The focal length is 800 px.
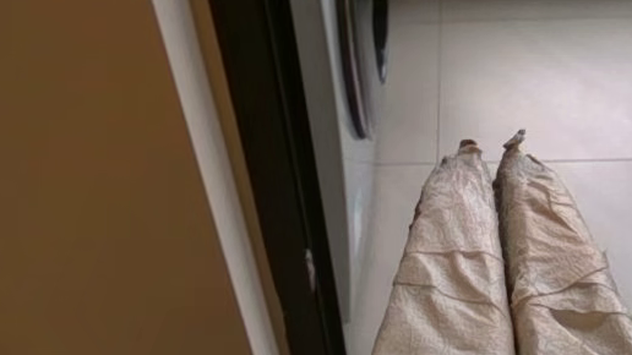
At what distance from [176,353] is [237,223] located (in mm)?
119

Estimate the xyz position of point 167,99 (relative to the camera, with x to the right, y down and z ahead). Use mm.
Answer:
(-89, -47, 508)

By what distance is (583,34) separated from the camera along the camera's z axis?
1.814m

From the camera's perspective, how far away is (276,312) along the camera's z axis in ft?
2.440

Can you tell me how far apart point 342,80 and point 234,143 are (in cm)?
40.3

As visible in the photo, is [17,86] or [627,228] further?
[627,228]

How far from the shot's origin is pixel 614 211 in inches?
54.92

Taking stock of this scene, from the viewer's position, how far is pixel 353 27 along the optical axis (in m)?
1.064

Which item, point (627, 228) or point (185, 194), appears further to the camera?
point (627, 228)

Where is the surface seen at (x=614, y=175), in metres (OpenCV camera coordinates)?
(0.567, -0.004, 1.467)

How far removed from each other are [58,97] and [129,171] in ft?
0.213

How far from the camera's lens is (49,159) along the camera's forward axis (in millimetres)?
544

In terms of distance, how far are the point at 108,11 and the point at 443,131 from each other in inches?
47.63

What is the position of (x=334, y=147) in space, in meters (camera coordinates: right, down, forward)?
(0.026, -0.035, 0.978)

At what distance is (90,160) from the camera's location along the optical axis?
0.542m

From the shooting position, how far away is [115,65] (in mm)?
496

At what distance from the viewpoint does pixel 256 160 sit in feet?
2.103

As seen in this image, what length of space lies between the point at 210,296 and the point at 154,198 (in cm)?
9.9

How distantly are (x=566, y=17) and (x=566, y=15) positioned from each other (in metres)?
0.012

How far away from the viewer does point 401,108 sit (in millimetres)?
1699
